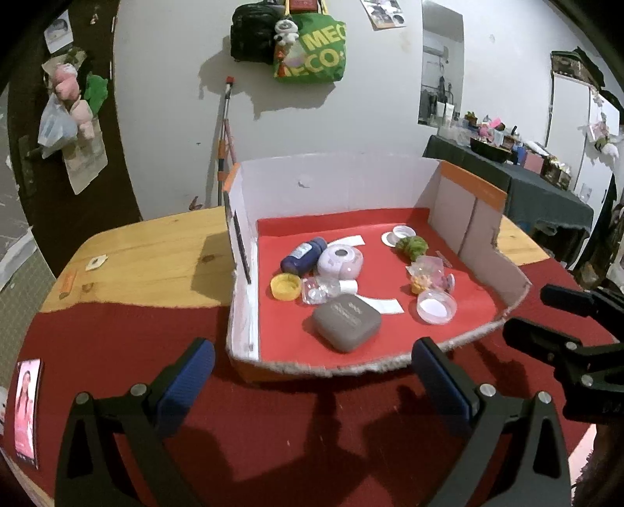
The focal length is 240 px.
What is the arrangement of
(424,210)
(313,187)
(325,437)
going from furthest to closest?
(424,210) → (313,187) → (325,437)

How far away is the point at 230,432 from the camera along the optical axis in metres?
0.137

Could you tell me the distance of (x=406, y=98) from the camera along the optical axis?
98.4 centimetres

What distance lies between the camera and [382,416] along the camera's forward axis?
0.146m

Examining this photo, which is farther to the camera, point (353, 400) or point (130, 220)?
point (130, 220)

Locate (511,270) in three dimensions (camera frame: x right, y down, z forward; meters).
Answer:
(0.214, -0.001, 0.191)

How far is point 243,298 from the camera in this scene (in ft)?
0.669

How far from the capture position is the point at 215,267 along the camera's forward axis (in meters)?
0.284

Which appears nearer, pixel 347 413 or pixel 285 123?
pixel 347 413

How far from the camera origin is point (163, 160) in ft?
3.574

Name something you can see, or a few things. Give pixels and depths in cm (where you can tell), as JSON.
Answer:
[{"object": "pink round box", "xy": [340, 262], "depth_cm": 23.7}, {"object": "cardboard tray", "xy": [242, 218]}, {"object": "grey case", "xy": [346, 322], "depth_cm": 18.3}, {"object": "yellow cap", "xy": [285, 285], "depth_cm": 23.7}, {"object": "white dish", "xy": [436, 307], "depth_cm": 20.6}, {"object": "blue bottle", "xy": [303, 256], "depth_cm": 24.5}]

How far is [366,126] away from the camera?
1.099 meters

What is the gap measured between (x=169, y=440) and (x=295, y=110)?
130.7cm

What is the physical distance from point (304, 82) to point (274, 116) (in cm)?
25.6

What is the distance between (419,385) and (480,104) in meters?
1.643

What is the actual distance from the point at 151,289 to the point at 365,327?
0.256 meters

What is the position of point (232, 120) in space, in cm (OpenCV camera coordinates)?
(-41.8, -78.1, 101.3)

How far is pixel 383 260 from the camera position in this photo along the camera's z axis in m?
0.280
